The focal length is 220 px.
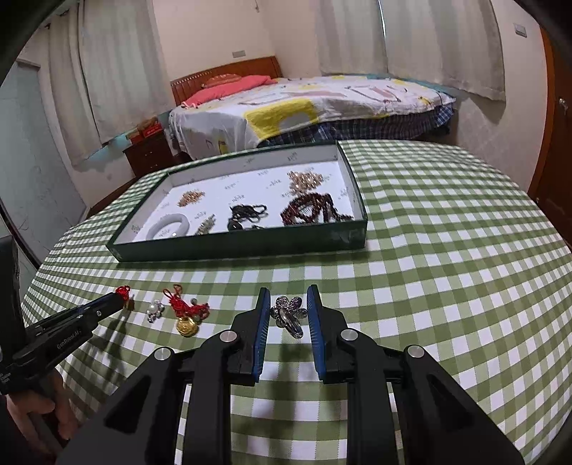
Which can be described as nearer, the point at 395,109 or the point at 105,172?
the point at 395,109

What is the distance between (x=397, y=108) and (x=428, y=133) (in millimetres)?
456

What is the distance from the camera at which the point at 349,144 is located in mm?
445

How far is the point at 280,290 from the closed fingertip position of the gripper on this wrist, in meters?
0.056

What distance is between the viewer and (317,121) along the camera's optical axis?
58.3cm

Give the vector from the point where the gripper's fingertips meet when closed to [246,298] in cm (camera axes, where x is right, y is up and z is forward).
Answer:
(-3.8, -1.4, 5.4)

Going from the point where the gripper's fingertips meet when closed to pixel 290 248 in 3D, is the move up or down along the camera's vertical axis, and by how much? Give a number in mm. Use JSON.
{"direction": "up", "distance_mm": 29}

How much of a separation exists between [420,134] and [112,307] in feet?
4.407

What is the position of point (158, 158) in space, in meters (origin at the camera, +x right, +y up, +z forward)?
(-1.299, 0.817, 1.806)

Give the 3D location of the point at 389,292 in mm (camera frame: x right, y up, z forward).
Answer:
(82, -43, 163)

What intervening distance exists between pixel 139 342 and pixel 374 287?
0.222m

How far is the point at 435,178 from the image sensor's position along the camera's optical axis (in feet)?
0.900

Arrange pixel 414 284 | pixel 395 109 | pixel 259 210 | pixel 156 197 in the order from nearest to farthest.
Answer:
pixel 414 284 < pixel 259 210 < pixel 156 197 < pixel 395 109

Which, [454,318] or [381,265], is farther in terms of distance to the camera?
[381,265]

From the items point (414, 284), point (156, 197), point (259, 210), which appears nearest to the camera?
point (414, 284)

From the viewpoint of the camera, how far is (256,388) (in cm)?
12.5

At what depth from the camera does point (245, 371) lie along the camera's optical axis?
0.201 feet

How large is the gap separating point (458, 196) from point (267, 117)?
485 mm

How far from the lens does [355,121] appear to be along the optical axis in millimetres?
661

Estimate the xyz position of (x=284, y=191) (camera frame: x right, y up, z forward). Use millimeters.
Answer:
(-5, 66, 297)

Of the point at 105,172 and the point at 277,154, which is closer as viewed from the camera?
the point at 277,154

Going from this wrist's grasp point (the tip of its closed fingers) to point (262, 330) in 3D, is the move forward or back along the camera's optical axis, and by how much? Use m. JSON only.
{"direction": "back", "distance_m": 0.047}

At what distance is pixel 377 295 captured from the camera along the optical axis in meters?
0.163

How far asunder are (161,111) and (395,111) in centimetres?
222.9

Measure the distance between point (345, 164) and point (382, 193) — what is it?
64 millimetres

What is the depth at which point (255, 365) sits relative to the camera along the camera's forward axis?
0.212 feet

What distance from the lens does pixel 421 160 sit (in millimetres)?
322
